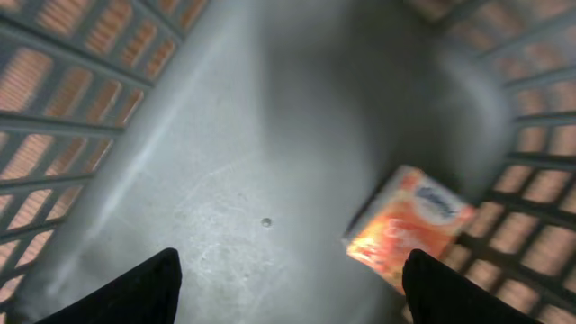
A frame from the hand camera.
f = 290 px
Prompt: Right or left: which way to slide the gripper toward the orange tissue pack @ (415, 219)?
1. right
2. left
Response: 1

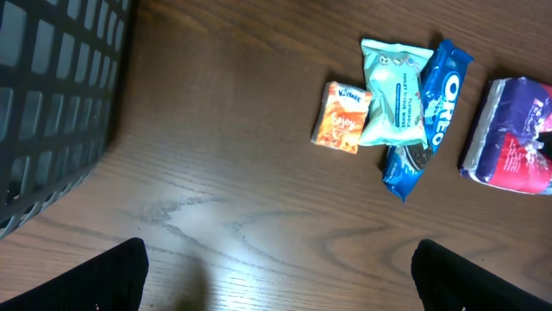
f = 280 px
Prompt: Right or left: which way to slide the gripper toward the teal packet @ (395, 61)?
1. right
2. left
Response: 1

